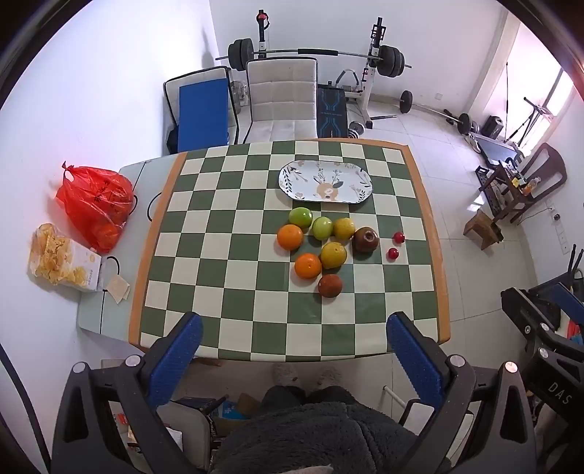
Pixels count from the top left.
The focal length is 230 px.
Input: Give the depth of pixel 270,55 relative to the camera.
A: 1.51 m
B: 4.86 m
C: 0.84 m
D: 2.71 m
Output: A
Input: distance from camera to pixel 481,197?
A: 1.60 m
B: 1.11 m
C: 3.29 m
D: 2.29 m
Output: A
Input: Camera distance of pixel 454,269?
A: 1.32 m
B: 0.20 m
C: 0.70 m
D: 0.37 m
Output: A
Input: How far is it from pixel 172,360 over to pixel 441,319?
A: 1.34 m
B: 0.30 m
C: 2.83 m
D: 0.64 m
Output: D
